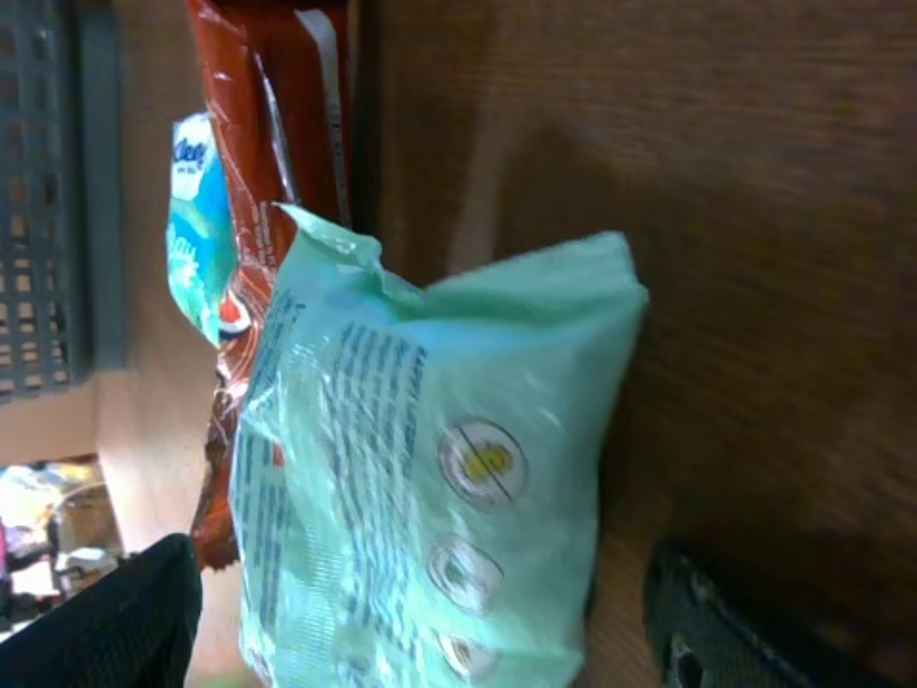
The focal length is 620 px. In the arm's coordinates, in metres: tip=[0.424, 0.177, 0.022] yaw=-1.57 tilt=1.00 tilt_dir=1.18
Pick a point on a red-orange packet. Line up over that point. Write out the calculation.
Red-orange packet: at (272, 44)
Going straight down, the gripper lands at: (426, 567)
Error right in the image ~ -0.077 m
Error up in the image ~ 0.102 m
Image right, in the arm's axes = (cos(yaw), sin(yaw)) = (cos(-1.57), sin(-1.57)) = (0.001, -1.000)
Image up, in the arm's axes = (-sin(yaw), cos(yaw)) = (1.000, 0.001)
Move = error right * image right + error up * image up = -0.077 * (0.001, -1.000) + 0.102 * (1.000, 0.001) = (0.102, 0.077) m
Target = tip + move = (0.424, 0.177) + (0.102, 0.077) = (0.526, 0.254) m
Distance to move = sqrt(0.102**2 + 0.077**2) = 0.128 m
Lined up already (within 0.02 m)? 0.128 >= 0.02, so no
